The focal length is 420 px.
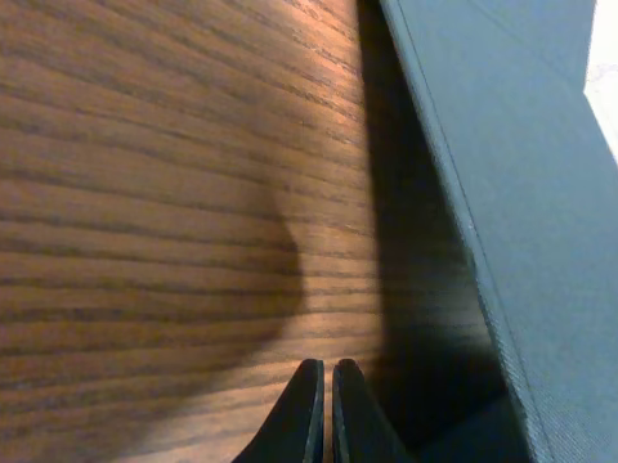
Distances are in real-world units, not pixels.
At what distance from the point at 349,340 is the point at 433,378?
0.194ft

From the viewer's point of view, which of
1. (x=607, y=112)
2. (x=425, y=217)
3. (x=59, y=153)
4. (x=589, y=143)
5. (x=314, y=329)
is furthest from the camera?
(x=607, y=112)

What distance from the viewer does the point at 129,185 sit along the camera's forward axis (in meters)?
0.08

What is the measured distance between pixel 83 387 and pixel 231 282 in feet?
0.12

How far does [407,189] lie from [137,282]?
0.301 feet

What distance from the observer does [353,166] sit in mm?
122

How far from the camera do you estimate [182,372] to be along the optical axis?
9.3cm

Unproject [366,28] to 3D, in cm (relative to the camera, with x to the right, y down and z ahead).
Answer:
(1.7, -5.8, 11.9)

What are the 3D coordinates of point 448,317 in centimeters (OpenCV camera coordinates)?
(5.8, 3.5, 17.1)

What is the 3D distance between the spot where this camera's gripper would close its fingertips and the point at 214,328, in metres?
0.03

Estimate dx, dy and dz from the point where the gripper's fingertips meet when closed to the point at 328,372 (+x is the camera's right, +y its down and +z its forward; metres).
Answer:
(0.003, 0.008, 0.030)

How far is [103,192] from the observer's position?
0.258ft

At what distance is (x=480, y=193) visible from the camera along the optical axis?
118 millimetres

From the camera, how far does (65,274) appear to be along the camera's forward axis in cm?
7.6

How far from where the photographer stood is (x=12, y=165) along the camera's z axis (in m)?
0.07

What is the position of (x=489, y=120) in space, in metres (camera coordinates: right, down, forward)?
(0.059, -0.037, 0.135)

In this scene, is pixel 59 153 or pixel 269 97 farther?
pixel 269 97

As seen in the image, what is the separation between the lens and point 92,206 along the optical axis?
78mm

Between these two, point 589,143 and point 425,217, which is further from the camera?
point 589,143

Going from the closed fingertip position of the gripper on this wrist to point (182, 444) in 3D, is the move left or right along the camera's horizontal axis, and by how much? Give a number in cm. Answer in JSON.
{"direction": "left", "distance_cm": 3.2}

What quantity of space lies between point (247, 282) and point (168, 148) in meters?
0.04

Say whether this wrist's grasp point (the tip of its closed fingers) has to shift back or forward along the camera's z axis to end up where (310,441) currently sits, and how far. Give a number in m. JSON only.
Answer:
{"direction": "back", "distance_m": 0.032}

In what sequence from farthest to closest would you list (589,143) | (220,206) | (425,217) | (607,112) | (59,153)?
(607,112)
(589,143)
(425,217)
(220,206)
(59,153)

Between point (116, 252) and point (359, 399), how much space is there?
5.3 centimetres

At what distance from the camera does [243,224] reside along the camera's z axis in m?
0.10

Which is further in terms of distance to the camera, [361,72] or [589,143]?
[589,143]
